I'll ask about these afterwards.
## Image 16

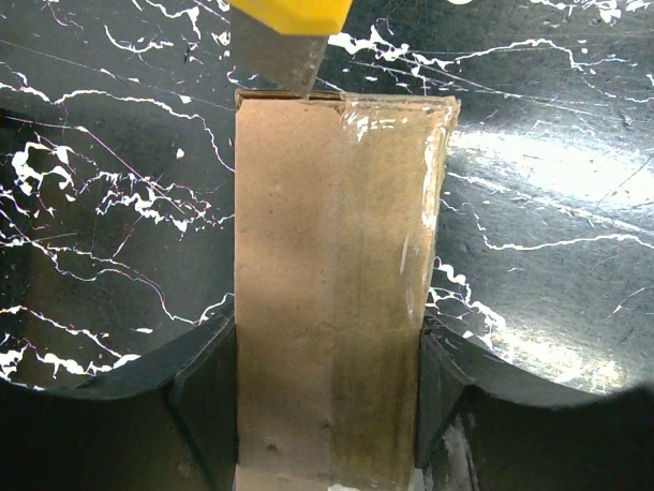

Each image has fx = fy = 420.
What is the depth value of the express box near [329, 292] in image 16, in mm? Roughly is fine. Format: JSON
{"estimate_mm": 108}
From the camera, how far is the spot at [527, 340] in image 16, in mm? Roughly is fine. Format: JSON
{"estimate_mm": 188}
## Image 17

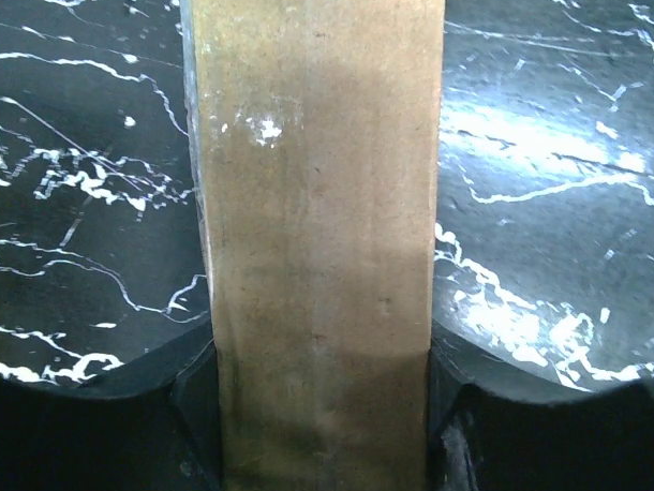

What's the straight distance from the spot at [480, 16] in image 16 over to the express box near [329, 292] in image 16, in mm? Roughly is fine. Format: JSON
{"estimate_mm": 140}
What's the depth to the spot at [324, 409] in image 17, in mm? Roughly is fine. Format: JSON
{"estimate_mm": 98}
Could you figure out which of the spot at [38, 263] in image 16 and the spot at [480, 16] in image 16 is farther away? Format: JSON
{"estimate": "spot at [38, 263] in image 16"}
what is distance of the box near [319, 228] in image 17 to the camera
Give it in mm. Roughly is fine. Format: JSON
{"estimate_mm": 89}
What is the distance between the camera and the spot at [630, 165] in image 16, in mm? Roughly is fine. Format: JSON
{"estimate_mm": 168}
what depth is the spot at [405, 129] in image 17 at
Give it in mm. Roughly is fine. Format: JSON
{"estimate_mm": 84}
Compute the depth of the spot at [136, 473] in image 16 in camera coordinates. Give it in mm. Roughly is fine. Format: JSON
{"estimate_mm": 62}
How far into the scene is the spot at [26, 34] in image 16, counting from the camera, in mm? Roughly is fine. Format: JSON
{"estimate_mm": 227}
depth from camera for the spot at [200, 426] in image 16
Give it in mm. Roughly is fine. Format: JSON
{"estimate_mm": 87}
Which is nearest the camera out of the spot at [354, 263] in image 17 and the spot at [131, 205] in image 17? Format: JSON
{"estimate": "spot at [354, 263] in image 17"}
